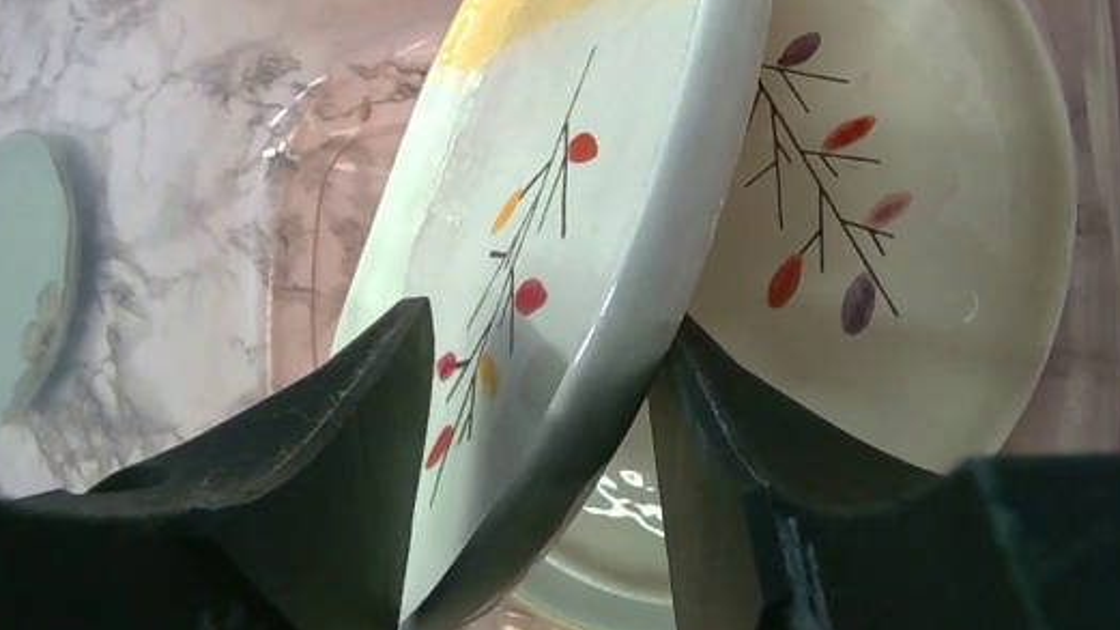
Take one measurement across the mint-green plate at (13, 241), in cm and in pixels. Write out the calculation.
True size: about 19.8 cm
Opposite edges: (9, 136), (9, 420)
Size in the image = 420 - 136 = 284 px
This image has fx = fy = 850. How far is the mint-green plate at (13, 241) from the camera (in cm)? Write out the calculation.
Depth = focal length * true size / size in the image = 850 * 19.8 / 284 = 59.3 cm
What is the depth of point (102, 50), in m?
0.568
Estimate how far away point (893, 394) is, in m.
0.190
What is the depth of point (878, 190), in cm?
19.9
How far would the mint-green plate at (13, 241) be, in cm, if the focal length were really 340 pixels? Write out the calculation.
Depth = focal length * true size / size in the image = 340 * 19.8 / 284 = 23.7 cm
